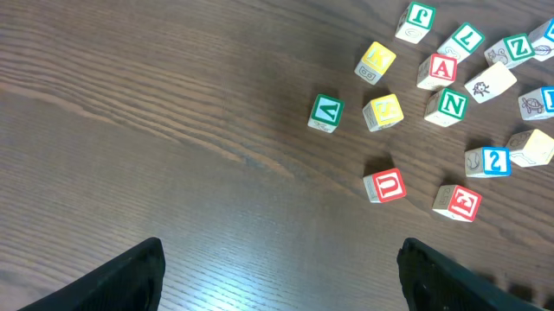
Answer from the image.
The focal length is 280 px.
need width of the wooden cube at 385,188
[cm]
approximately 3.8 centimeters
will need to grip the yellow block at 379,57, how wide is it
[cm]
approximately 3.0 centimeters
what is distance between the wooden cube at 385,188 and the yellow block at 379,57
[cm]
approximately 14.6 centimeters
